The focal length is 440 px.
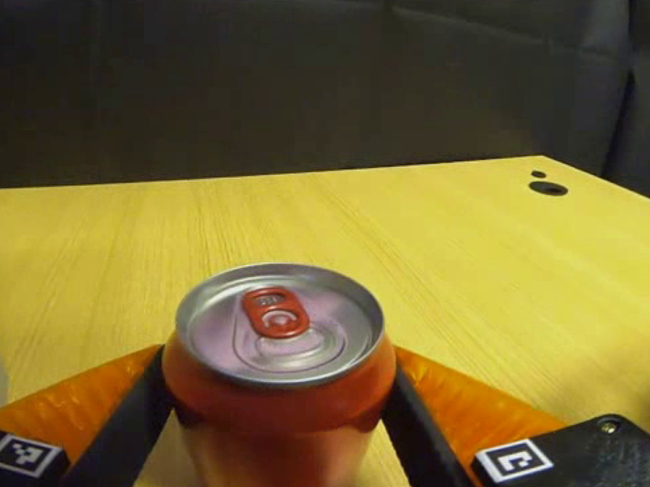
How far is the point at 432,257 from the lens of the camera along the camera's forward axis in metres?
0.367

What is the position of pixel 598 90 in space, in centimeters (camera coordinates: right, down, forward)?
(51.2, -28.4, 62.5)

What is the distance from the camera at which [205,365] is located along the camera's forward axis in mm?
101

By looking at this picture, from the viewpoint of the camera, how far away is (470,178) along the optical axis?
21.53 inches

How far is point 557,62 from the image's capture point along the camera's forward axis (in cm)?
55.5

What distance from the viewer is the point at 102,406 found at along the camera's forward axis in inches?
3.94

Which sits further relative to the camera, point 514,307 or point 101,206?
point 101,206

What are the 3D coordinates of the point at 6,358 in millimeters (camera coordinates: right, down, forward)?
(-196, 94, 210)

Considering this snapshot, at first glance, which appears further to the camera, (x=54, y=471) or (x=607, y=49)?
(x=607, y=49)

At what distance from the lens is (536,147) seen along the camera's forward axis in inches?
25.18

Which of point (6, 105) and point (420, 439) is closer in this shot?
point (420, 439)

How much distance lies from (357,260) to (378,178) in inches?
8.04

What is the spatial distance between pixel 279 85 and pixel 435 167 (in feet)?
0.845

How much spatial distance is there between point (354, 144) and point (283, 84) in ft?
0.427

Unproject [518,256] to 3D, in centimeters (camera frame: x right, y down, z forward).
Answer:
(18.0, 1.9, 37.2)

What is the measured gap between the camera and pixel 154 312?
0.280m

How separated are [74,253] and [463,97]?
0.513 metres

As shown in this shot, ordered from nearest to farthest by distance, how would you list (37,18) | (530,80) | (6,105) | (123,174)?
1. (37,18)
2. (6,105)
3. (123,174)
4. (530,80)

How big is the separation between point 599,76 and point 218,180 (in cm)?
68.5

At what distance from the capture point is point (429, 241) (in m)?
0.392

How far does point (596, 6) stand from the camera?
52.1 centimetres

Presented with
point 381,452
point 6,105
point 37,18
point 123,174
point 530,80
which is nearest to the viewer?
point 381,452

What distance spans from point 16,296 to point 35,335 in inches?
2.25
